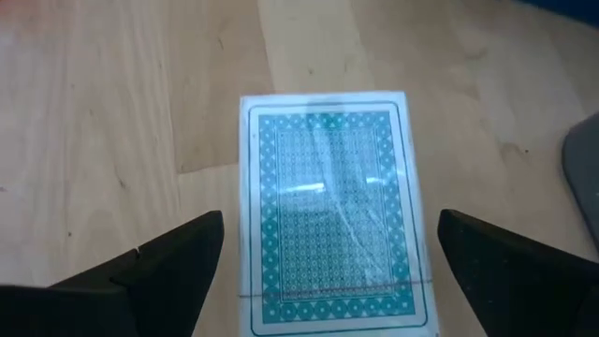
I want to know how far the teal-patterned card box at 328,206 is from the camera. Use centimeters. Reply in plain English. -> Relative to the camera, the teal-patterned card box at 328,206 sits at a depth of 12.5 cm.
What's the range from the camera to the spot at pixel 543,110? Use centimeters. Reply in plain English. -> In this image, the depth of the spot at pixel 543,110 is roughly 14.0 cm.
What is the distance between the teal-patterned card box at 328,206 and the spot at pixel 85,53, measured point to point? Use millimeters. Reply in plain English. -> A straight line from the teal-patterned card box at 328,206 to the spot at pixel 85,53 would be 136 mm long.
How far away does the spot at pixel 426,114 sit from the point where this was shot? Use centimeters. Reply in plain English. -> From the viewpoint of this photo, the spot at pixel 426,114 is 13.9 cm away.
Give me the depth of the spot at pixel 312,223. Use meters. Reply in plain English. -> The spot at pixel 312,223 has a depth from the camera of 0.123 m.
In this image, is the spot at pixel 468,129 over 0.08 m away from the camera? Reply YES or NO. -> YES
